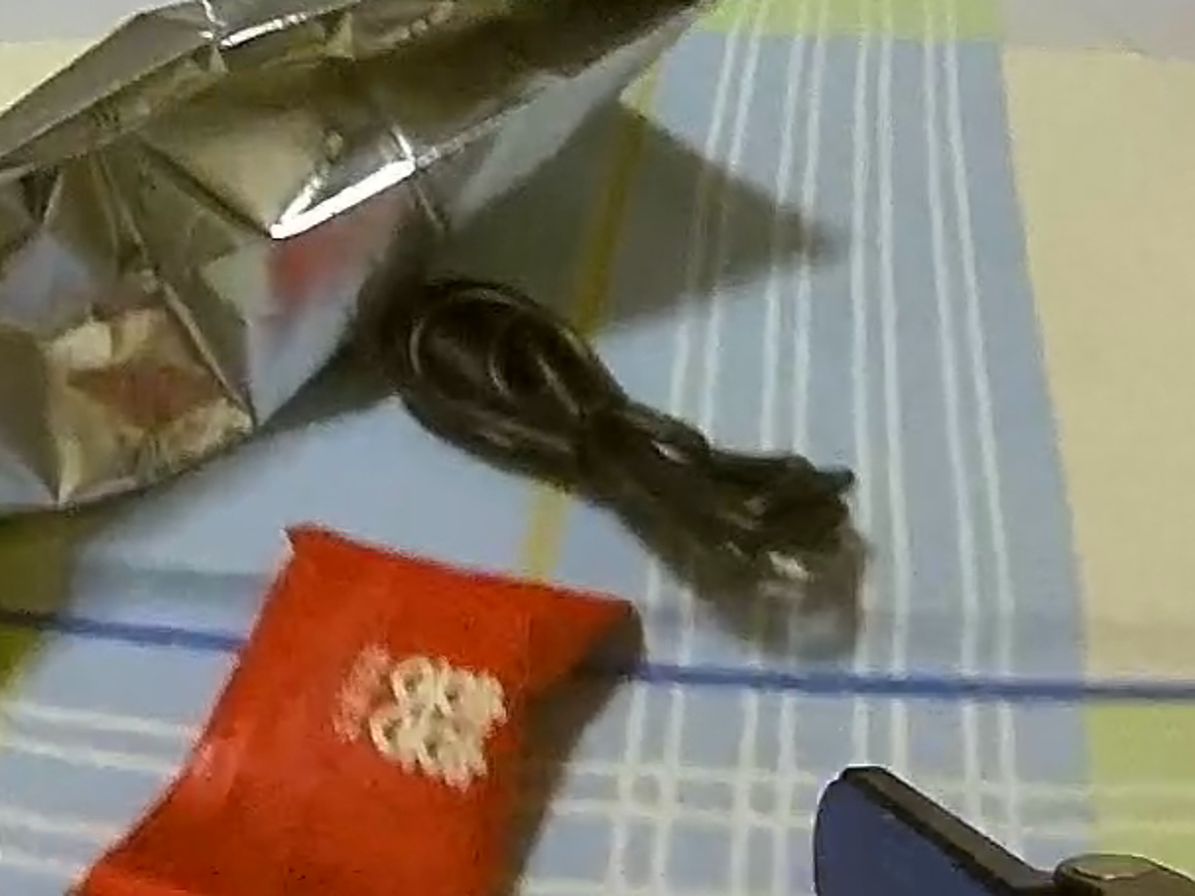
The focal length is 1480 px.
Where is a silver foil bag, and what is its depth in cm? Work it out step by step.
Location: (193, 235)
Endpoints: (67, 70), (315, 376)
Apparent span = √((315 − 67)² + (376 − 70)²) = 394 px
Real span ≈ 5.9 cm
Depth = focal length × real span / apparent span = 1480 × 5.9 / 394 = 22.2 cm
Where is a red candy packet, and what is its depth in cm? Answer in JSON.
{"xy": [361, 776], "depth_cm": 16.3}
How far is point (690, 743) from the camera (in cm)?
17.8
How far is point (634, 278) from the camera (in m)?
0.247
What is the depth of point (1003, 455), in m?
0.207
